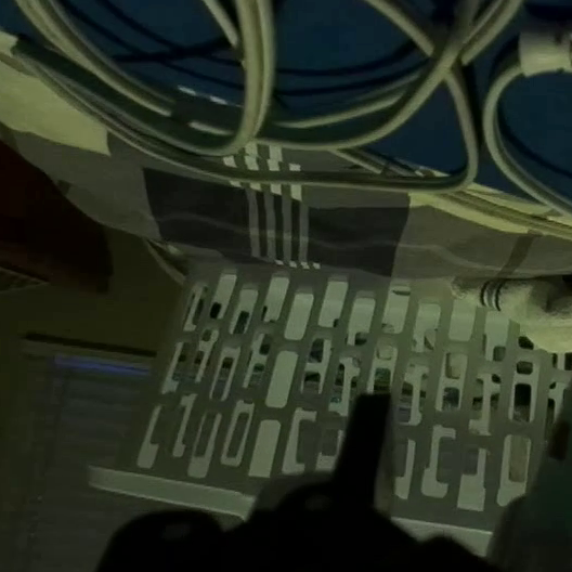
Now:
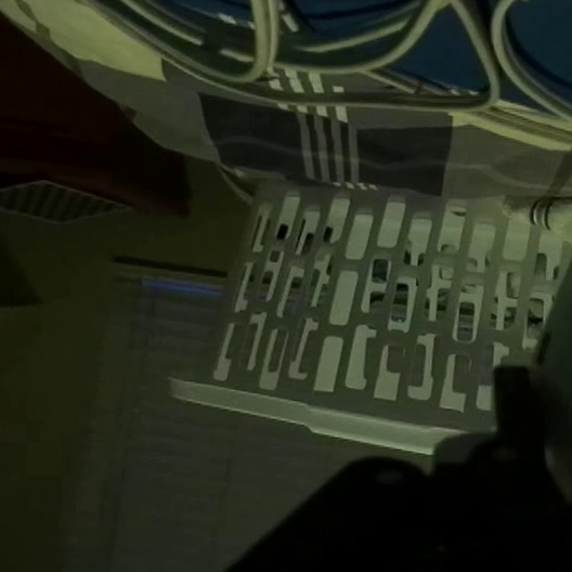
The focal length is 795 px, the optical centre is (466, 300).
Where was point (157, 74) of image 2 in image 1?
[101, 147]
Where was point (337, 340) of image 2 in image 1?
[274, 424]
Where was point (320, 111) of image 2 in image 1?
[273, 189]
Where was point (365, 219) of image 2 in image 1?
[306, 298]
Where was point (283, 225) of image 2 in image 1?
[216, 304]
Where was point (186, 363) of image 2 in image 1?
[105, 449]
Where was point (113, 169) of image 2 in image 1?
[30, 243]
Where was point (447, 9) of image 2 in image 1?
[442, 86]
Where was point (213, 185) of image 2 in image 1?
[137, 261]
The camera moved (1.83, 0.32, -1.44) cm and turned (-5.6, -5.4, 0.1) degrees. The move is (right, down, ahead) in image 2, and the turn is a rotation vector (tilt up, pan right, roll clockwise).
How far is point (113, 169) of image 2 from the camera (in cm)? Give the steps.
Match in image 1: (30, 243)
Lens distortion: small
Corrected for the turn = (30, 243) rotated by (5.6, 5.4, -0.1) degrees = (119, 169)
Shift in x = 119 - 113 = 6 px, too small to triangulate
Depth ~ 157.6 cm
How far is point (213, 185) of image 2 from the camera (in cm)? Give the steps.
Match in image 1: (137, 261)
Lens distortion: small
Corrected for the turn = (137, 261) rotated by (5.6, 5.4, -0.1) degrees = (219, 186)
Shift in x = 219 - 213 = 6 px, too small to triangulate
Depth ~ 193.4 cm
